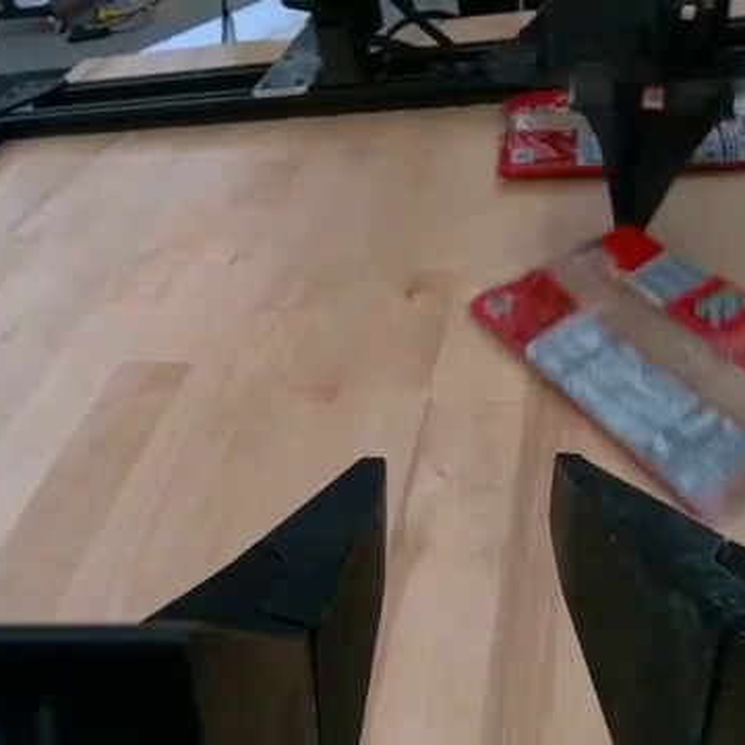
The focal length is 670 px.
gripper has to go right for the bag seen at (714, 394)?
yes
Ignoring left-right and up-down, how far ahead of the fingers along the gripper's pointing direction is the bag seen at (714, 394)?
17.6 cm
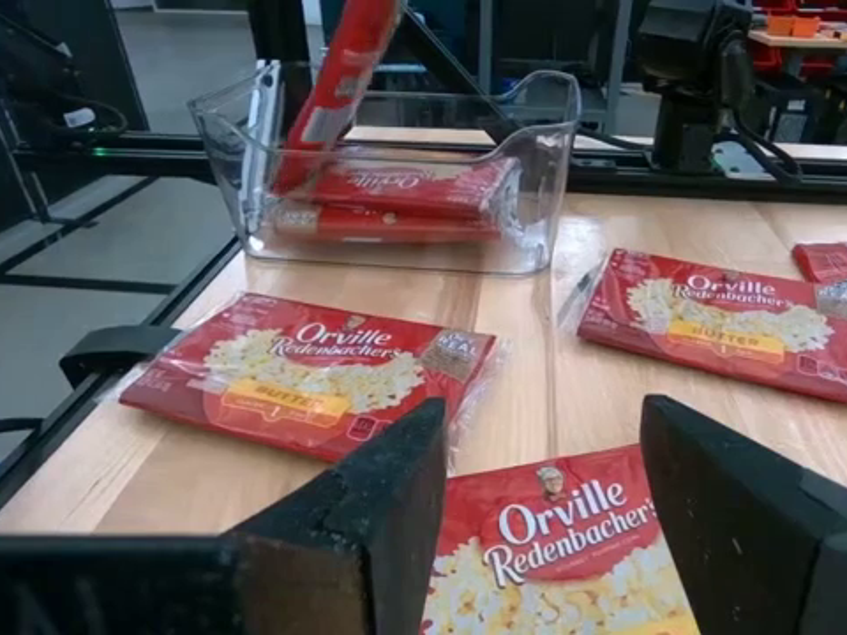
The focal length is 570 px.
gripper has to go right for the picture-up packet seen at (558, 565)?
yes
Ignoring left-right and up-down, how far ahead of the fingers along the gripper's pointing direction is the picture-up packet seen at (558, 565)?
6.1 cm
